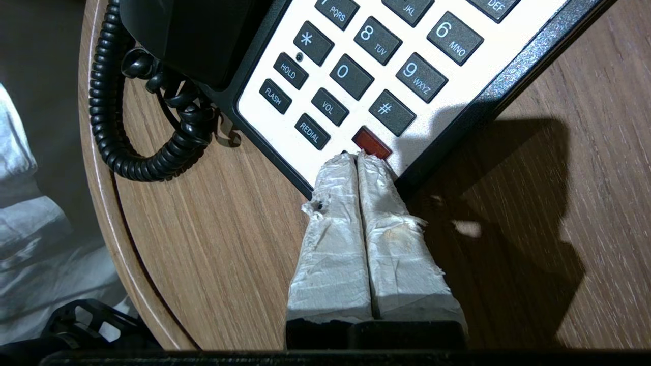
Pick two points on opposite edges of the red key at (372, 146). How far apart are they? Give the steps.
Actual size ≈ 1.5 cm
Endpoints: (357, 132), (386, 158)
Apparent size = √((386 − 357)² + (158 − 132)²) = 39 px
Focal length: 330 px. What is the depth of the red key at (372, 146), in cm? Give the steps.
Depth = focal length × actual size ÷ apparent size = 330 × 1.5 ÷ 39 = 12.7 cm
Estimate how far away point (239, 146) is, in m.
0.195
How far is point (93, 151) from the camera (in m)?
0.242
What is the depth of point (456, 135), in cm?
11.0
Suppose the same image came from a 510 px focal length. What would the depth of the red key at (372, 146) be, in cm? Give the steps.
Depth = focal length × actual size ÷ apparent size = 510 × 1.5 ÷ 39 = 19.6 cm
